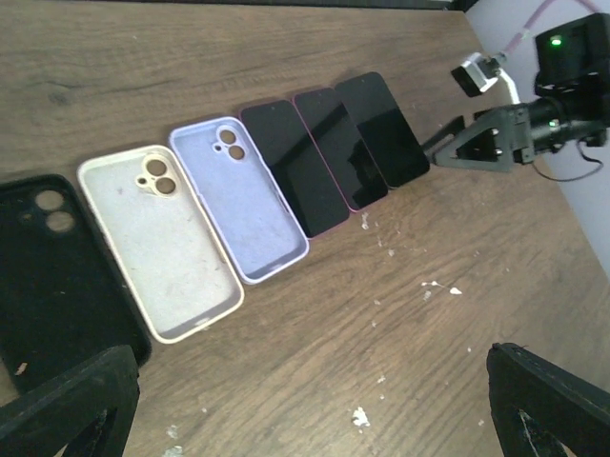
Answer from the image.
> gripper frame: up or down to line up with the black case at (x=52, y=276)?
down
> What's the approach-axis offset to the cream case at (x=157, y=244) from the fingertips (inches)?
7.4
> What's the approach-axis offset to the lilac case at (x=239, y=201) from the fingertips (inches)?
9.8
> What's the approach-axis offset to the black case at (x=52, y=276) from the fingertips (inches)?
5.6
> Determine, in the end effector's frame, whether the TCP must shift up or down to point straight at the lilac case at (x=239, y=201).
down
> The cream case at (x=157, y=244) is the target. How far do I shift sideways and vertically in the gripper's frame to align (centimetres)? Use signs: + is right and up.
[-11.9, -6.0]
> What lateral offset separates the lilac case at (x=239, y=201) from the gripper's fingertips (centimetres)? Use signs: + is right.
-6.4
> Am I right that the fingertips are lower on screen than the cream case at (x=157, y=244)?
yes
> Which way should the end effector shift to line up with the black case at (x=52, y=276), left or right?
left
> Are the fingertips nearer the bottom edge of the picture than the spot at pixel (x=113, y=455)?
no
